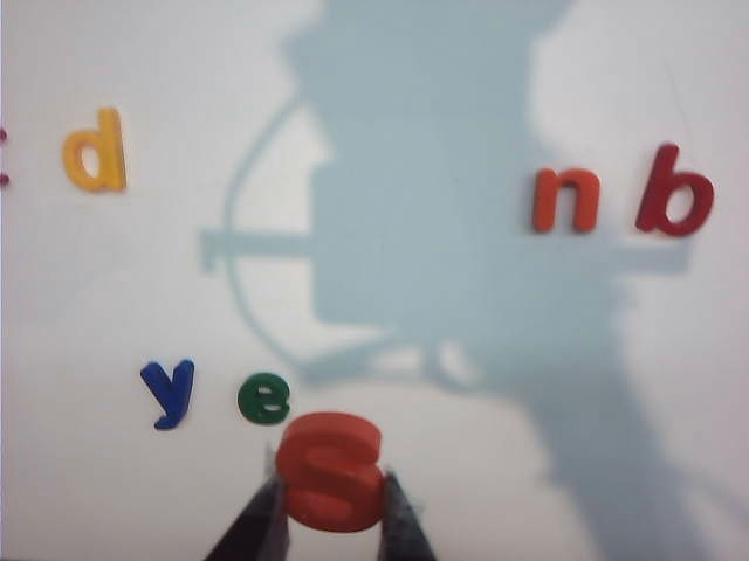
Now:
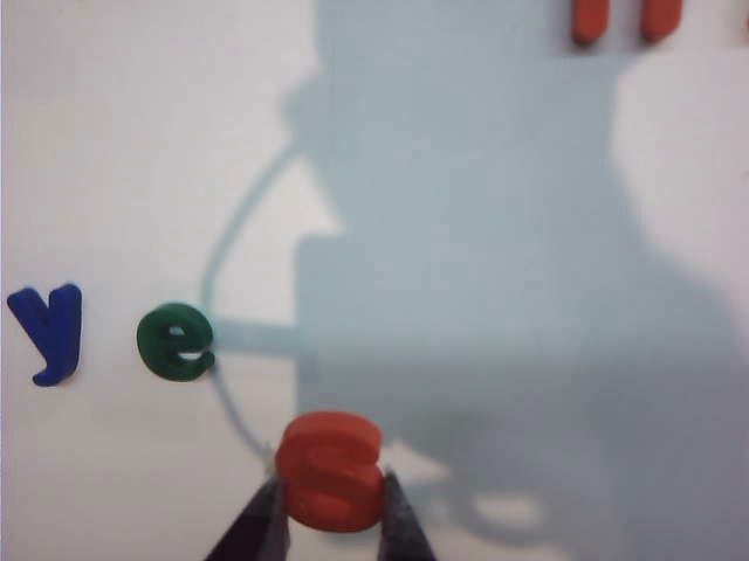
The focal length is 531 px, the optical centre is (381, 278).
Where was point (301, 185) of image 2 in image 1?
[358, 301]
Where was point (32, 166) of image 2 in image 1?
[166, 281]
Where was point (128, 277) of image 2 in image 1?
[231, 356]
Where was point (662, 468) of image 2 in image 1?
[588, 480]
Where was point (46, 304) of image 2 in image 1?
[168, 375]
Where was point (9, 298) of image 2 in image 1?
[142, 371]
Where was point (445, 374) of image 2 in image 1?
[449, 421]
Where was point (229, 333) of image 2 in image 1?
[302, 394]
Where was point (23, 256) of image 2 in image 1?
[153, 340]
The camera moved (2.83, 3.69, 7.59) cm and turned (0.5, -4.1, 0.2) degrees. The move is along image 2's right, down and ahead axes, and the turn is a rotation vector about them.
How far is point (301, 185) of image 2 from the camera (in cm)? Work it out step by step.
Match in image 1: (358, 301)
Lens distortion: small
Without the rotation = (358, 301) rotated by (-0.5, 4.1, -0.2) degrees = (396, 306)
Disparity in y = 306 - 185 = 121 px
Pixels from centre = 306 - 278 = 28 px
Depth = (focal length * move down - pixels from centre * move ahead) / disparity = (531 * 3.69 - 28 * 7.59) / 121 = (1959.39 - 212.52) / 121 = 1746.87 / 121 = 14.4 cm
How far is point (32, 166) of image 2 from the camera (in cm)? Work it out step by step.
Match in image 1: (166, 281)
Lens distortion: small
Without the rotation = (166, 281) rotated by (-0.5, 4.1, -0.2) degrees = (209, 286)
Disparity in x = 209 - 32 = 177 px
Pixels from centre = 209 - 381 = -172 px
Depth = (focal length * move right - pixels from centre * move ahead) / disparity = (531 * 2.83 - (-172) * 7.59) / 177 = (1502.73 - (-1305.48)) / 177 = 2808.21 / 177 = 15.9 cm
